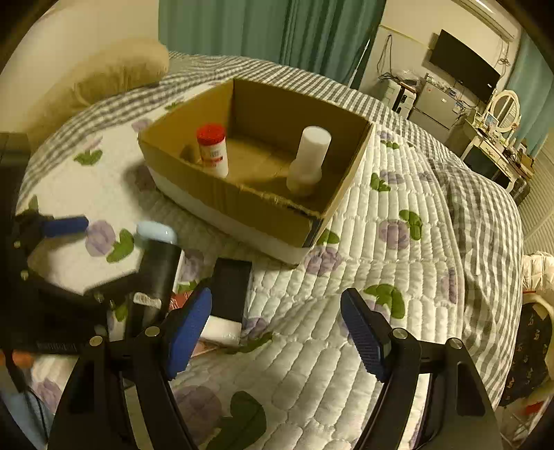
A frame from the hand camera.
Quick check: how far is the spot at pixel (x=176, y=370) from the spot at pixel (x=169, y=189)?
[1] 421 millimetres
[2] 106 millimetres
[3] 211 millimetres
[3]
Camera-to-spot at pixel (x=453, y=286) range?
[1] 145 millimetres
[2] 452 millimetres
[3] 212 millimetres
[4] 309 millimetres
[1]
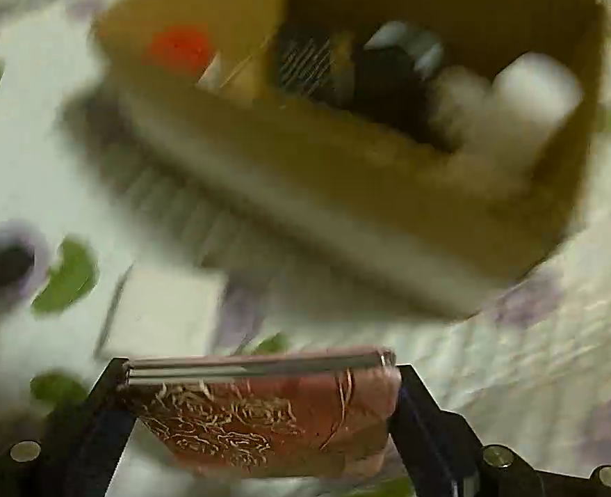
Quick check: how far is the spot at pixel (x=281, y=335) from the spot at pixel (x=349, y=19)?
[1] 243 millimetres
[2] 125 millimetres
[1]
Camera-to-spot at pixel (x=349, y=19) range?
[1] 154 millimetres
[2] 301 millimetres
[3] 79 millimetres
[2]
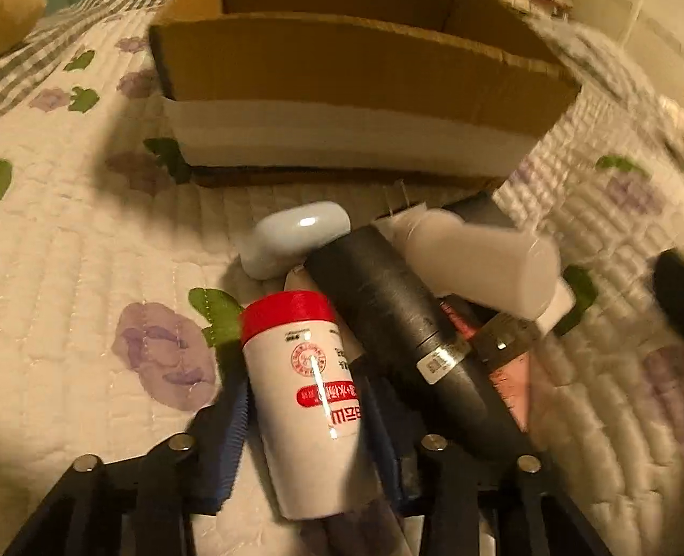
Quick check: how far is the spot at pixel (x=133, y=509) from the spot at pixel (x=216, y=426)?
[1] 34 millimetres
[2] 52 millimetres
[1]
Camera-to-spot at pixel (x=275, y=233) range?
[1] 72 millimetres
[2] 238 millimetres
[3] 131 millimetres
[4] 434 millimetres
[3]
